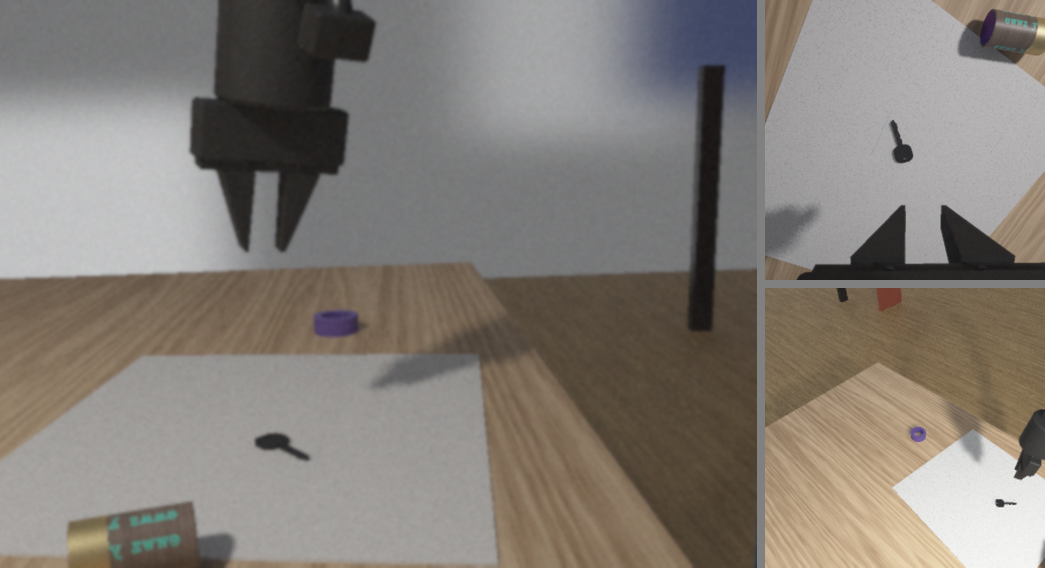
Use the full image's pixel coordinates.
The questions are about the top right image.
the battery horizontal offset from tool tip: 9.3 cm to the right
the key horizontal offset from tool tip: 1.8 cm to the left
the battery vertical offset from gripper line, tool frame: 13.3 cm up
forward gap from the fingertips along the approach axis to the battery: 9.9 cm
